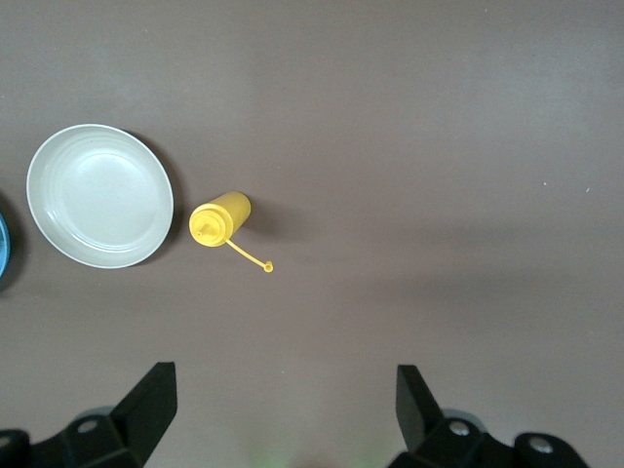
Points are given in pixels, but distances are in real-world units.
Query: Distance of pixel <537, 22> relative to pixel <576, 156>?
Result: 18.8cm
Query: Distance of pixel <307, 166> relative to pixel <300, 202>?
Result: 5.2cm
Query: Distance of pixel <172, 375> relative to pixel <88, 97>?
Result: 49.7cm
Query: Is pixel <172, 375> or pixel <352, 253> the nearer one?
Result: pixel <172, 375>
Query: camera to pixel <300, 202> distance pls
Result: 53.8cm
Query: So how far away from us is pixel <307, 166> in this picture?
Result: 52.7cm
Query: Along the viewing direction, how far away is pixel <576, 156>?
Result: 52.9cm
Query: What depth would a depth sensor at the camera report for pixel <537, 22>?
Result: 48.8cm
